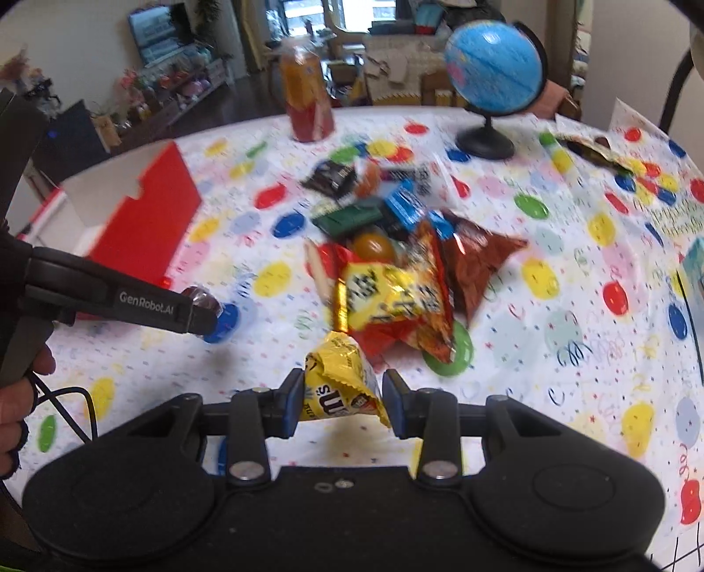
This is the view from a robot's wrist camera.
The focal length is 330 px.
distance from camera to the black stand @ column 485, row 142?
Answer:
Somewhere near 424 millimeters.
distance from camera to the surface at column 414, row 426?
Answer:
Somewhere near 92 millimeters.
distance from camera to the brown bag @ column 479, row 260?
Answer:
Somewhere near 255 millimeters.
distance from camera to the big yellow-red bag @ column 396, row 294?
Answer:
Somewhere near 216 millimeters.
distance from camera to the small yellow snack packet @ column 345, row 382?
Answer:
Somewhere near 124 millimeters.
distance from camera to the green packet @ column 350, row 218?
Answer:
Somewhere near 301 millimeters.
